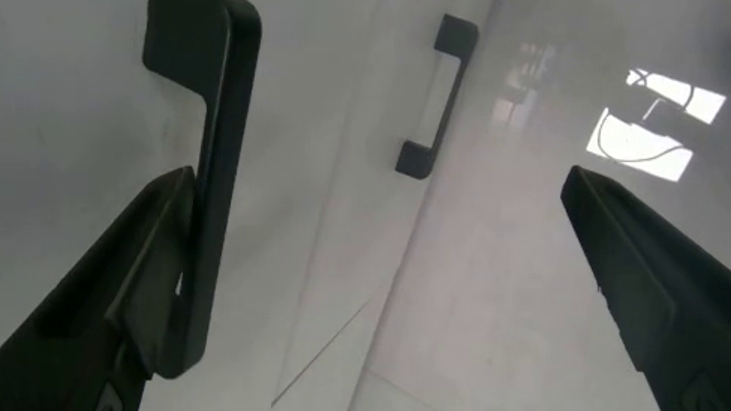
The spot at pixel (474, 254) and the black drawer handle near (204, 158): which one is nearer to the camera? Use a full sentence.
Measured from the camera, the closer of the spot at pixel (474, 254) and the black drawer handle near (204, 158) is the black drawer handle near (204, 158).
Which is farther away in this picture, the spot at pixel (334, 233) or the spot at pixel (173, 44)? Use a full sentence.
Checking the spot at pixel (334, 233) against the spot at pixel (173, 44), the farther from the camera turns out to be the spot at pixel (334, 233).
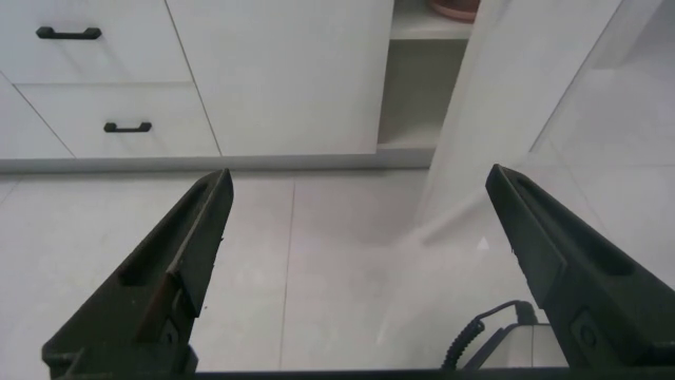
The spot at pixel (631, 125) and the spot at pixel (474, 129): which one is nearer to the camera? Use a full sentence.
Measured from the camera, the closer of the spot at pixel (631, 125) and the spot at pixel (474, 129) is the spot at pixel (474, 129).
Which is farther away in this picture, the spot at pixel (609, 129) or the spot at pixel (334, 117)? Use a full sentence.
Checking the spot at pixel (609, 129) against the spot at pixel (334, 117), the farther from the camera turns out to be the spot at pixel (609, 129).
